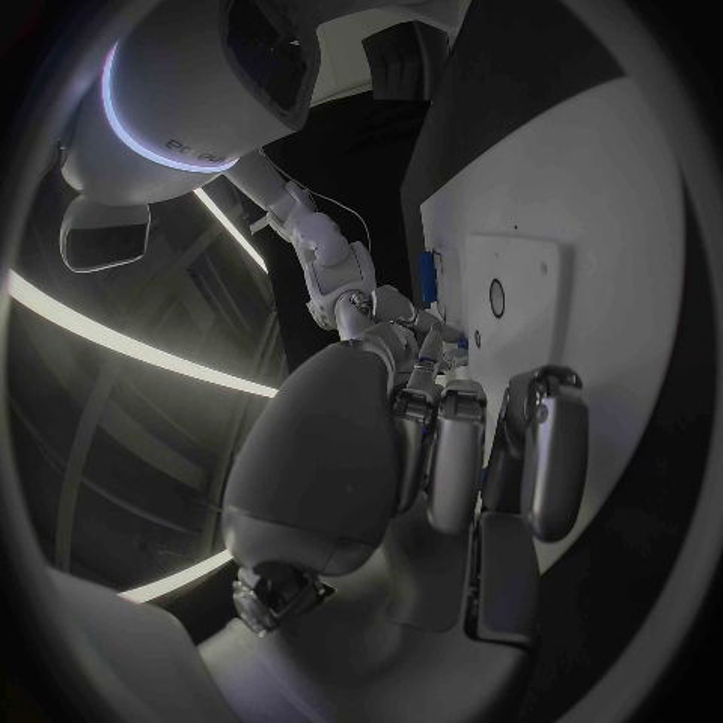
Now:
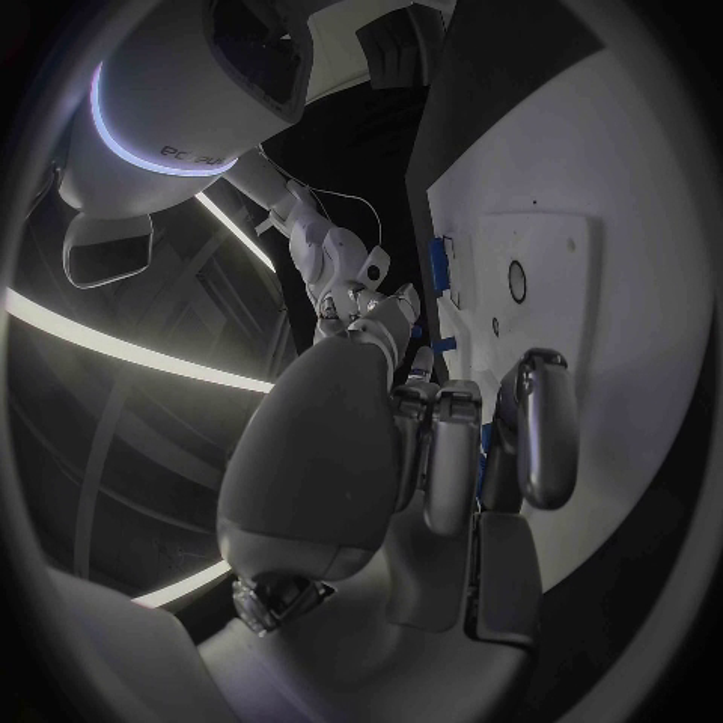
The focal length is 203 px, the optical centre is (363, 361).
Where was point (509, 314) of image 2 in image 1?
[490, 327]
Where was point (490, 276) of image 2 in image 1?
[473, 292]
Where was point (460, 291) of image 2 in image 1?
[446, 304]
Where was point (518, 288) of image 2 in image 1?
[498, 304]
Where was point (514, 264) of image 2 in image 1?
[495, 282]
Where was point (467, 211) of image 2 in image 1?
[456, 229]
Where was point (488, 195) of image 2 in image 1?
[475, 216]
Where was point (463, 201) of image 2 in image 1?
[452, 219]
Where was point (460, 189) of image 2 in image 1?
[450, 207]
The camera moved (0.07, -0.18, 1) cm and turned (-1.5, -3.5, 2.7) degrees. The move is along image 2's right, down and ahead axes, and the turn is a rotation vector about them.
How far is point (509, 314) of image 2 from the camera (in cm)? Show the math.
In image 1: (490, 327)
Lens distortion: too large to triangulate
Estimated depth ≈ 11.6 cm
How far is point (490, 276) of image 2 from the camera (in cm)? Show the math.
In image 1: (473, 292)
Lens distortion: too large to triangulate
Estimated depth ≈ 13.6 cm
